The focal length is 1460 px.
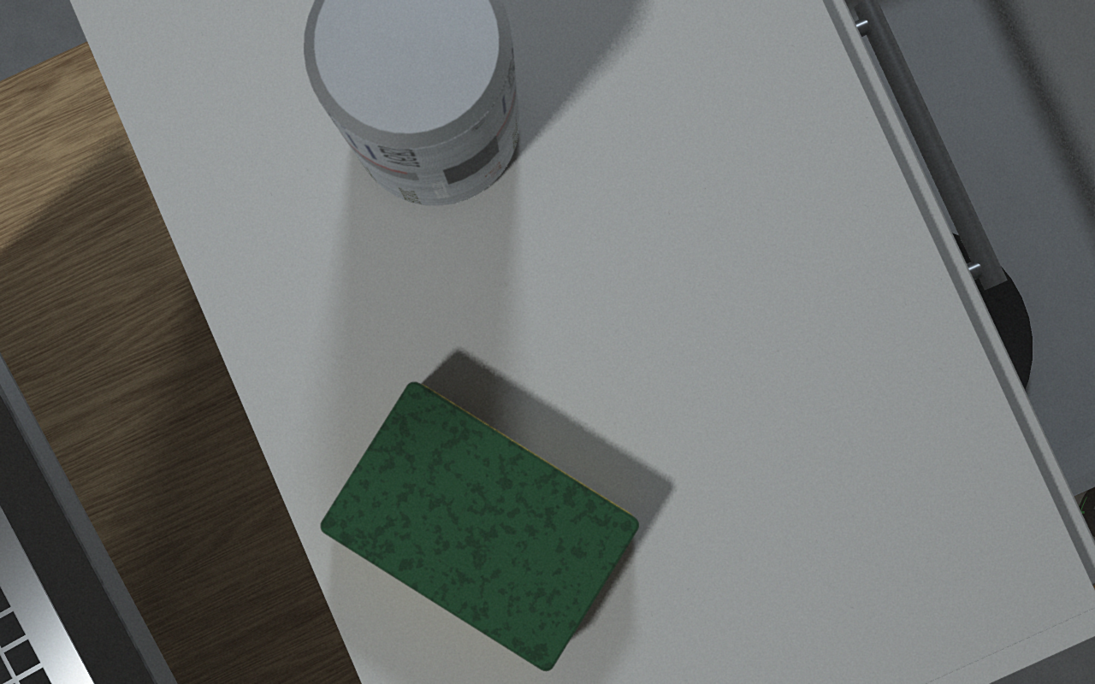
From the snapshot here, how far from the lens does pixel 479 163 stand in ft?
1.710

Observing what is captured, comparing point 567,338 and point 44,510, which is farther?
point 44,510

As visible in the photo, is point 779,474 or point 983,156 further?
point 983,156

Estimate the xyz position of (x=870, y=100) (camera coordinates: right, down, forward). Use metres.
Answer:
(0.131, -0.098, 0.593)

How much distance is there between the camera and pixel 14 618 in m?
0.875

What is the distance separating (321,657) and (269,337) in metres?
0.368

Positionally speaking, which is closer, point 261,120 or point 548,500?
point 548,500

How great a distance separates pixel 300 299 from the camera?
1.889ft

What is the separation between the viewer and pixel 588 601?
531 millimetres

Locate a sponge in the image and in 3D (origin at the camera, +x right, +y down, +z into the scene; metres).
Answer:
(480, 525), at (-0.024, 0.067, 0.533)

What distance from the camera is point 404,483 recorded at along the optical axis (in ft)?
1.751

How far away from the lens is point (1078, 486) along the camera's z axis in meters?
0.766

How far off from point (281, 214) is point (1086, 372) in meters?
0.533

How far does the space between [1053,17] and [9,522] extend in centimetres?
67.7

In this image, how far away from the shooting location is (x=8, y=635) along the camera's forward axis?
87.5 cm

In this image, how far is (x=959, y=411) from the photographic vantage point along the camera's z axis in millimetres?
573

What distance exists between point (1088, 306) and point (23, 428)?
24.07 inches

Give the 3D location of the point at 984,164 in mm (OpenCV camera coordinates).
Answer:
(266, -108, 893)
